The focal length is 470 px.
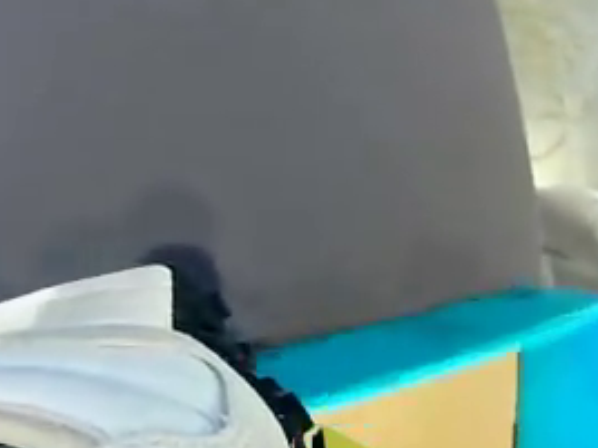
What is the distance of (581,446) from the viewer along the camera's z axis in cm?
36.4

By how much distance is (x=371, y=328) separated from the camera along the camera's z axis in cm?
40.5

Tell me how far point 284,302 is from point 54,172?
0.220 metres

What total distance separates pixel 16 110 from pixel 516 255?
0.497 meters

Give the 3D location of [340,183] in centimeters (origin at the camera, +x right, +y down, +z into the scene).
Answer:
(3.6, -3.5, 40.7)

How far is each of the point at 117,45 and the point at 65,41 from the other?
4.6 cm

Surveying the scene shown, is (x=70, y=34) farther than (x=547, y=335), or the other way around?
(x=70, y=34)

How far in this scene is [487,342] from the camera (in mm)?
298

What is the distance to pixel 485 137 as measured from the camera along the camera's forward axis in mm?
452

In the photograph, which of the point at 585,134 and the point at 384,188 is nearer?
the point at 384,188

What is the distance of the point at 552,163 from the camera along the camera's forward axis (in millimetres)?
1480

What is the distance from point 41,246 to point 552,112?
5.439 feet

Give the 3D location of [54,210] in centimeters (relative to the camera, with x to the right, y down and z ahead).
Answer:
(-19.5, -1.3, 34.0)

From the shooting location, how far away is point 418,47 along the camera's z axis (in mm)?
432

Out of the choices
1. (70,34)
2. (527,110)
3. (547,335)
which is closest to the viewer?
(547,335)

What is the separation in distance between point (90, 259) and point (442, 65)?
0.374 m

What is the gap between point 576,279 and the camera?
1.057 m

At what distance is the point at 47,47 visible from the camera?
33.8 cm

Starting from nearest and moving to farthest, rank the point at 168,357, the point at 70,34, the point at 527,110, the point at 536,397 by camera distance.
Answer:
1. the point at 168,357
2. the point at 70,34
3. the point at 536,397
4. the point at 527,110

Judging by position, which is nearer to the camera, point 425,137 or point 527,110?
point 425,137

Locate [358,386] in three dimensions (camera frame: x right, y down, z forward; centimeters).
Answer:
(3.5, 9.5, 26.3)

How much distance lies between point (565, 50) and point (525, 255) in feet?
4.911

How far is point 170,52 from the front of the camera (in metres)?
0.368
